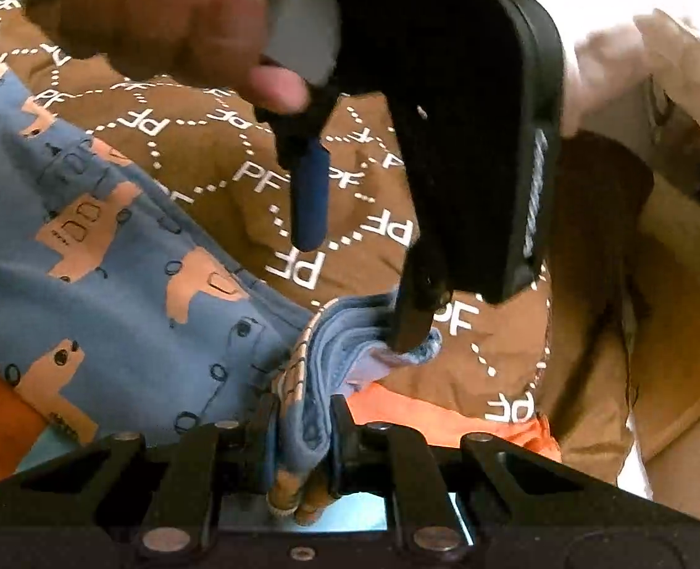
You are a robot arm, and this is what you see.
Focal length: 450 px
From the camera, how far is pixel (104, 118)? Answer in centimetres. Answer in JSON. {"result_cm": 28.9}
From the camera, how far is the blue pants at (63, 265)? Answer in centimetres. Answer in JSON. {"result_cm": 21.1}
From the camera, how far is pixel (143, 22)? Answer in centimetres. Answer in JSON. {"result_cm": 7.6}
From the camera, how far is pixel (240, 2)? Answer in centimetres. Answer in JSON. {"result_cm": 8.1}
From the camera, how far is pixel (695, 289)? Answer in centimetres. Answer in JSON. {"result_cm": 34.9}
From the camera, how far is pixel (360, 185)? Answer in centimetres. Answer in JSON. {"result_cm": 34.9}
